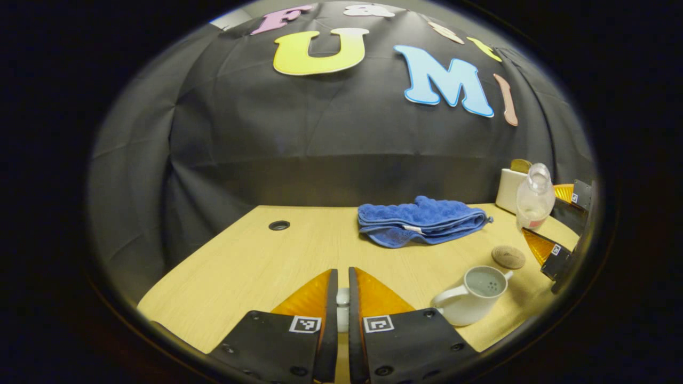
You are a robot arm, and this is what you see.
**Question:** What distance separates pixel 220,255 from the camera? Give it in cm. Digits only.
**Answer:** 25

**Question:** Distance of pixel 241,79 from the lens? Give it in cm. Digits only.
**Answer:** 36

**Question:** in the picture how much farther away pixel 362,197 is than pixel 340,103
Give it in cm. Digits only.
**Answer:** 9

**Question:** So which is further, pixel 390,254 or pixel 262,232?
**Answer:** pixel 262,232

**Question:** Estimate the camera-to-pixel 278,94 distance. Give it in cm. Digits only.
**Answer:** 40

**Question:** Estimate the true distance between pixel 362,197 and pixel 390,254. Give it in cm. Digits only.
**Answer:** 25

